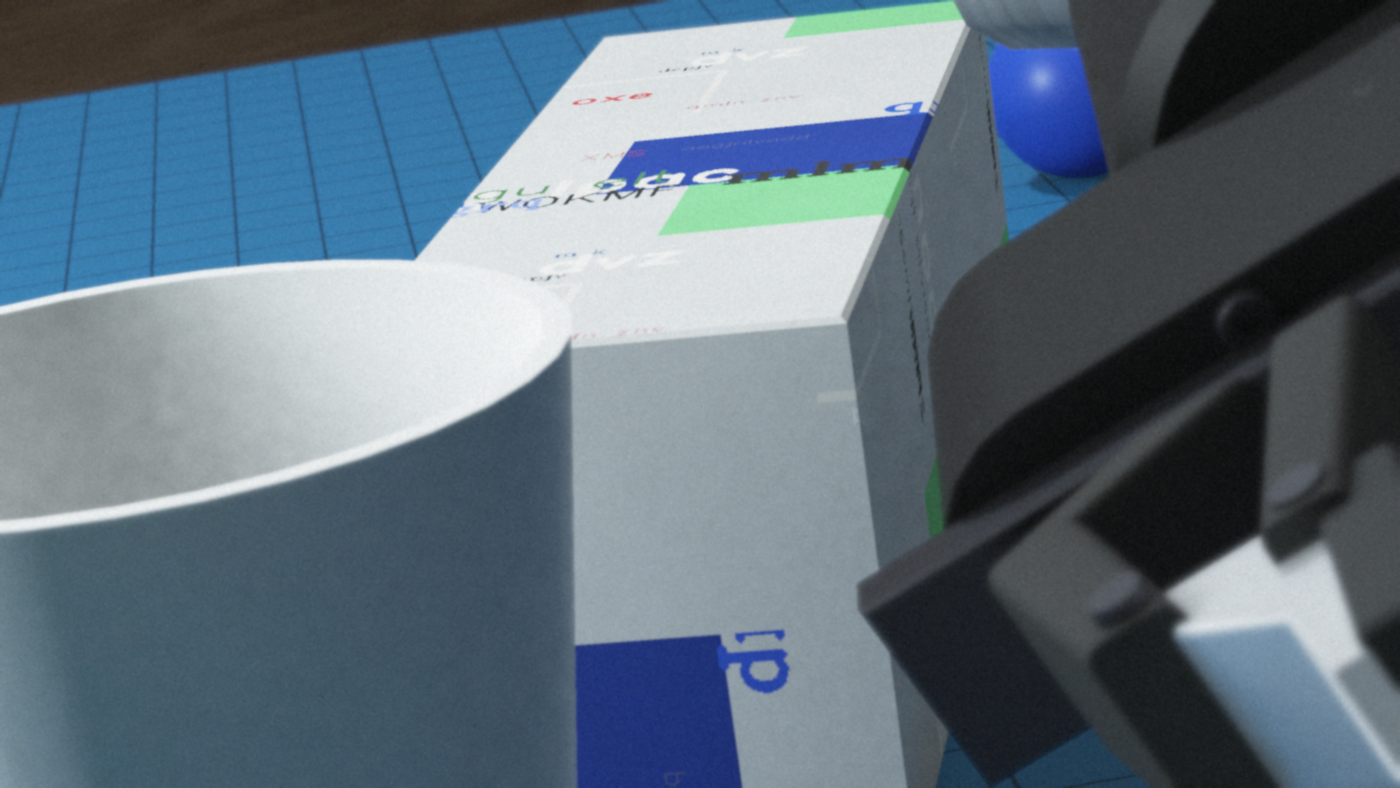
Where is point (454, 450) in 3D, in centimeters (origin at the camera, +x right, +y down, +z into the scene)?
(-2.3, 0.5, 35.5)

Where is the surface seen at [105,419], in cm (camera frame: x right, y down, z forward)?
(-6.6, 0.3, 42.4)

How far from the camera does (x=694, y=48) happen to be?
656mm

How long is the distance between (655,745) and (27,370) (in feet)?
0.368

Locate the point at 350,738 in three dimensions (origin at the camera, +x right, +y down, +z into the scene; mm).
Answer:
(-33, 32, 355)

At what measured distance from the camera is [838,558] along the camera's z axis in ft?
1.588

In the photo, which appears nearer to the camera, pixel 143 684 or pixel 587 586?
pixel 143 684

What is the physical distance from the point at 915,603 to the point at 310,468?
0.069 meters

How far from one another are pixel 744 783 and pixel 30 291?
0.423 meters

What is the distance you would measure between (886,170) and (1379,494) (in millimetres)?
289

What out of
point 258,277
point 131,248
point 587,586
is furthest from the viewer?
point 131,248

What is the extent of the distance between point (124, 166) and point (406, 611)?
0.665m

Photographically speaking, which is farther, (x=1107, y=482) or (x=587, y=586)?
(x=587, y=586)

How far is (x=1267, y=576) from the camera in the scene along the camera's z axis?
0.266m

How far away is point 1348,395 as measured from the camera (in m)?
0.277

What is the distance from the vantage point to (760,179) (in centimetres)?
55.3

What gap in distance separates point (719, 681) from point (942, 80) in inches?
5.75

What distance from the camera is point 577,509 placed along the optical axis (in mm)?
487

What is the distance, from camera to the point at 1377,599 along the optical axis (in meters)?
0.250

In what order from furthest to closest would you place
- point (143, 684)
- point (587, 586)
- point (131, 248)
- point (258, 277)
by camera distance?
point (131, 248) > point (587, 586) > point (258, 277) > point (143, 684)

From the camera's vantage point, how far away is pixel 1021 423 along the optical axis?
30.2cm

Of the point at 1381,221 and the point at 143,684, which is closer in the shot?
the point at 1381,221

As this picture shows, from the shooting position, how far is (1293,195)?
0.303 metres
